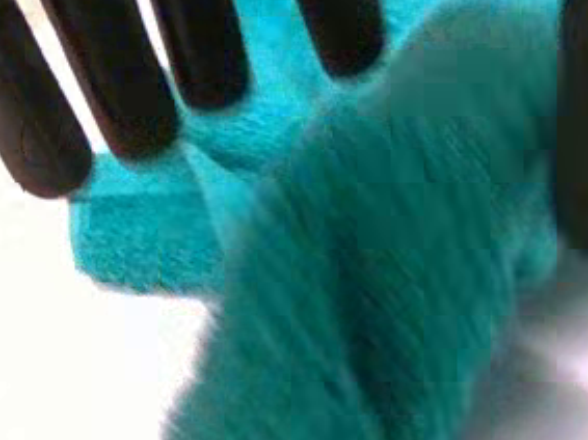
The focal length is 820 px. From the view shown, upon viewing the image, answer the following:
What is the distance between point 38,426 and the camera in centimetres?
23.9

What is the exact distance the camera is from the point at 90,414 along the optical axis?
23.2 centimetres

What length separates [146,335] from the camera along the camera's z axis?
0.25 metres

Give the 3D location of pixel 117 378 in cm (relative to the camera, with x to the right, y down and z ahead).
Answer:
(-5.2, 4.7, 23.8)

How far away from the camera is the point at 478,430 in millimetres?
163

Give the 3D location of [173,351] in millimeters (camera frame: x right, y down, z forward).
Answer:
(-35, 38, 235)

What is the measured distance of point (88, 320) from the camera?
10.63 inches

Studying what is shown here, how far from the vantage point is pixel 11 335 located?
0.940 ft

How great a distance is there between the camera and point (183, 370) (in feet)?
0.74

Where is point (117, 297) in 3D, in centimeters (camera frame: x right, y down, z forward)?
(-5.9, 2.6, 27.2)

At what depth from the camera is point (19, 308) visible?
0.30 m

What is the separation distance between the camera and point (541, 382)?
165mm
